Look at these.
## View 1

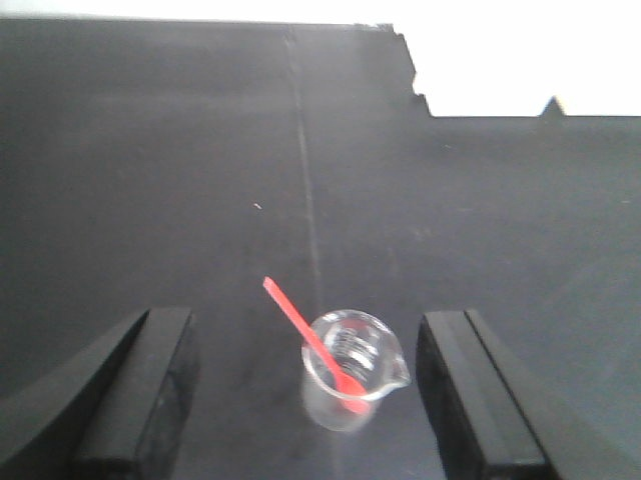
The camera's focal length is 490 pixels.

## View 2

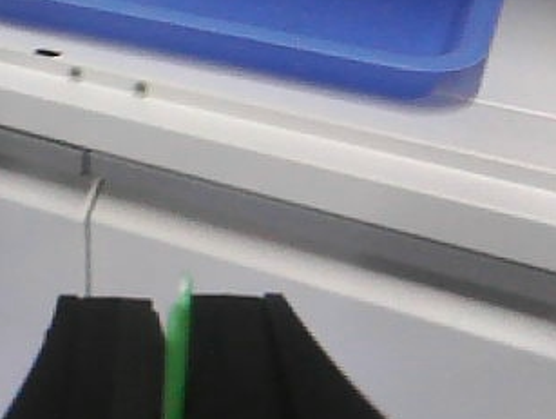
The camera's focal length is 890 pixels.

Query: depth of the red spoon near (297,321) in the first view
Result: 29.8cm
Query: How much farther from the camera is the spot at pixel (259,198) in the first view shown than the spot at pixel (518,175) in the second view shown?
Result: 6.7cm
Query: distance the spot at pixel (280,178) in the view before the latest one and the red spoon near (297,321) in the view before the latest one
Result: 22.6cm
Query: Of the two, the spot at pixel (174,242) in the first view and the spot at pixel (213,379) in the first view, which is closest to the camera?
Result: the spot at pixel (213,379) in the first view
